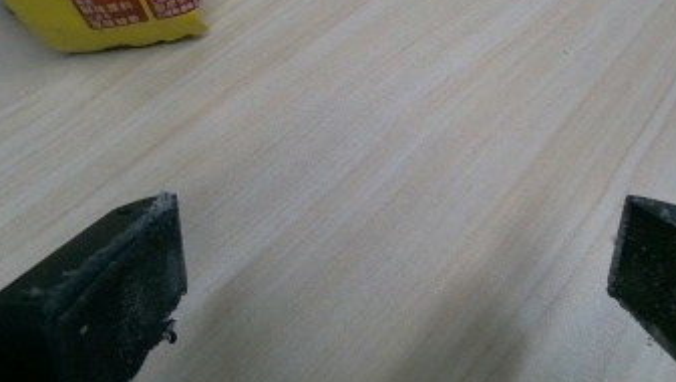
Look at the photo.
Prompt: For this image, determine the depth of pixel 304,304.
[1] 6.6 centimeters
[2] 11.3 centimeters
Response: 2

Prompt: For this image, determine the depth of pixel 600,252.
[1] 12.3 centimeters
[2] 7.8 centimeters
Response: 1

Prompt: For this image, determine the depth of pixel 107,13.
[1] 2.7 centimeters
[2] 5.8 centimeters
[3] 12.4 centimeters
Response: 3

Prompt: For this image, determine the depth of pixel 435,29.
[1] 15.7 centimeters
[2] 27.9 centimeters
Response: 1

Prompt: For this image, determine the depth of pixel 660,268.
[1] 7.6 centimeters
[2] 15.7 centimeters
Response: 1

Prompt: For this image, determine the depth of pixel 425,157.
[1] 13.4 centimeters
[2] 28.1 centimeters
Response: 1

